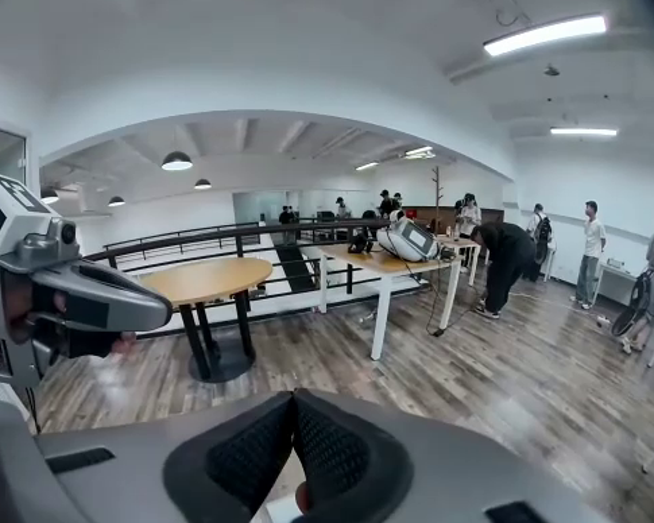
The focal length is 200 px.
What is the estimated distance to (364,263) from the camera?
1506mm

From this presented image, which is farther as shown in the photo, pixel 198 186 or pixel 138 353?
pixel 198 186

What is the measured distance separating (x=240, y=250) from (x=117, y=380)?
165.7cm

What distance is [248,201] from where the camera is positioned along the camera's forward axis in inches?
254.67

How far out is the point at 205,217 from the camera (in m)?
6.13

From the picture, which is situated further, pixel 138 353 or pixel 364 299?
pixel 364 299

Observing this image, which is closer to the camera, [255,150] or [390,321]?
[390,321]

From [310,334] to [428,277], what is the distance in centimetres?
234.5

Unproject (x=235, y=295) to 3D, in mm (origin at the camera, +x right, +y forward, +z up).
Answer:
(-655, 1346, -238)

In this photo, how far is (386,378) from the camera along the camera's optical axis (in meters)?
1.30

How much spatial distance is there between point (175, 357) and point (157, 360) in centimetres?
18.2

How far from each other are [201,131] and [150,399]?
18.476 feet

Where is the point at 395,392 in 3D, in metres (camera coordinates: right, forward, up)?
(0.481, 1.166, -0.846)

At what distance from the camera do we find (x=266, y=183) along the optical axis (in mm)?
6417

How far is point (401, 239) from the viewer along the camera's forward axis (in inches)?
55.02

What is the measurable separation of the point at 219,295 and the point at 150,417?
0.97 meters

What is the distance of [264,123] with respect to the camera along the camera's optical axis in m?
4.40

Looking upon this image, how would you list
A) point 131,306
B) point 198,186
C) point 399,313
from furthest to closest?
point 198,186 > point 399,313 > point 131,306

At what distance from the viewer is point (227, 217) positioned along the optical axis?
6.45 m

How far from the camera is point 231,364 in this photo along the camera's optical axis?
134.1cm

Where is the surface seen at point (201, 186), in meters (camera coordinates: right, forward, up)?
(-3.747, 5.459, 2.421)

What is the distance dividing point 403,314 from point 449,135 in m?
2.82

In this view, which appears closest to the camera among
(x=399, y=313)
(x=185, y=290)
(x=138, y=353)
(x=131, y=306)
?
(x=131, y=306)
